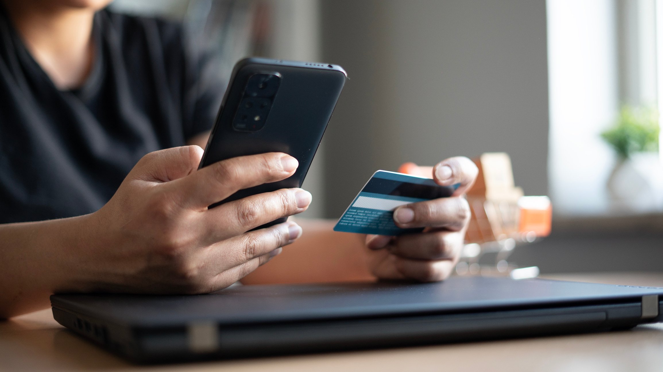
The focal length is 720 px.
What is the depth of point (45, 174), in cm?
73.3
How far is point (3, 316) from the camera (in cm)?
51.9
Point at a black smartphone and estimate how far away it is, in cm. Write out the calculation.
Location: (274, 115)
Edge pixels: (210, 206), (324, 63)
Apparent size = sqrt((324 - 210)^2 + (206 - 63)^2) = 183 px
Real size: about 10.9 cm
Distance from the camera = focal length * real size / apparent size = 720 * 10.9 / 183 = 42.9 cm
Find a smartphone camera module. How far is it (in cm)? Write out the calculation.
Location: (256, 102)
Edge pixels: (242, 131), (270, 73)
Apparent size = sqrt((270 - 242)^2 + (131 - 73)^2) = 64 px
Real size: about 3.7 cm
Distance from the camera = focal length * real size / apparent size = 720 * 3.7 / 64 = 41.6 cm
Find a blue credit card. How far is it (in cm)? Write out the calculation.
Location: (386, 201)
Edge pixels: (333, 227), (457, 184)
Apparent size = sqrt((457 - 333)^2 + (227 - 184)^2) = 131 px
Real size: about 9.8 cm
Distance from the camera = focal length * real size / apparent size = 720 * 9.8 / 131 = 53.9 cm
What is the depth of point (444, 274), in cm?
57.9
